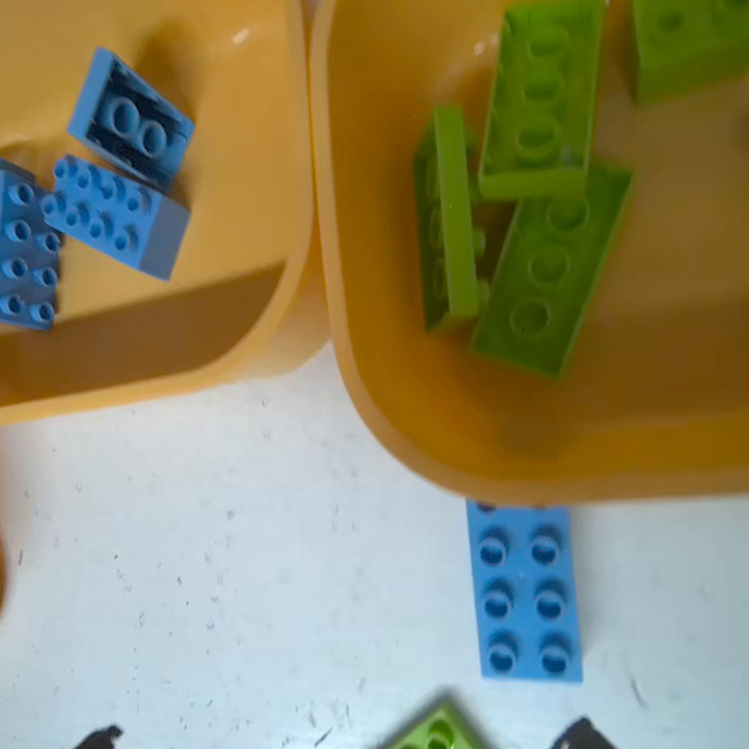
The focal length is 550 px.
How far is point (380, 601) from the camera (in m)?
0.218
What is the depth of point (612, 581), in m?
0.186
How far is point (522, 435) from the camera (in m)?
0.191
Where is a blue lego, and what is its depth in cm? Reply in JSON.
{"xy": [525, 585], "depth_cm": 17.9}
